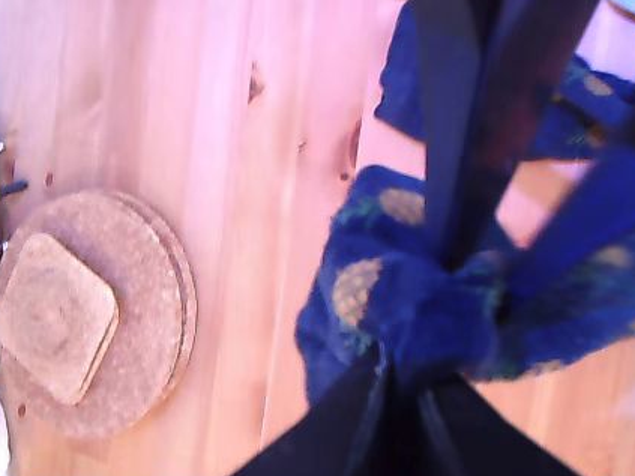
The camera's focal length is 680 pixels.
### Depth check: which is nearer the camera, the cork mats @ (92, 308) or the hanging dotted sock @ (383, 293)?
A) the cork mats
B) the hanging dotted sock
B

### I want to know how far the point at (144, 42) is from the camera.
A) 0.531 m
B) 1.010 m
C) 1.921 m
A

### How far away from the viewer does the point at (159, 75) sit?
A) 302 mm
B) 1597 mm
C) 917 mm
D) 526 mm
D

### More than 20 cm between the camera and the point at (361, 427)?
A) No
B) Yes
A

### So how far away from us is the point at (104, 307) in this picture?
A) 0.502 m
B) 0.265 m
A

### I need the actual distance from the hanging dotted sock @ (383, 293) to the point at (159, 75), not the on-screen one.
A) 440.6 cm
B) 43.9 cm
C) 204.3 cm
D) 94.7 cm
B

